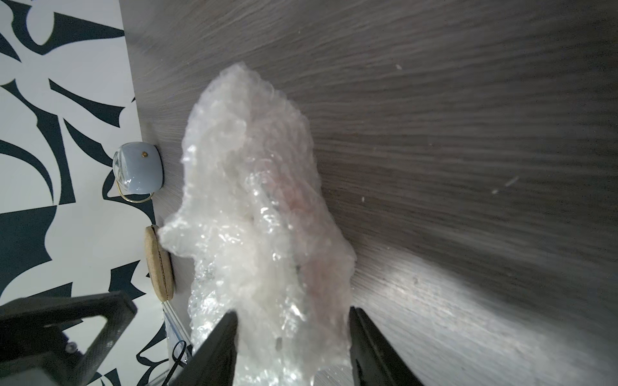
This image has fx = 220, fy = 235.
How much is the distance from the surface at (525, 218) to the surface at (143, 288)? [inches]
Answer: 28.7 inches.
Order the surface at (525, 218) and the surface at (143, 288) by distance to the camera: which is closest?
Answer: The surface at (525, 218).
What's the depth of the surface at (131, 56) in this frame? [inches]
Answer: 16.8 inches.
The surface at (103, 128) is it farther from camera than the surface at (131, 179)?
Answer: Yep.
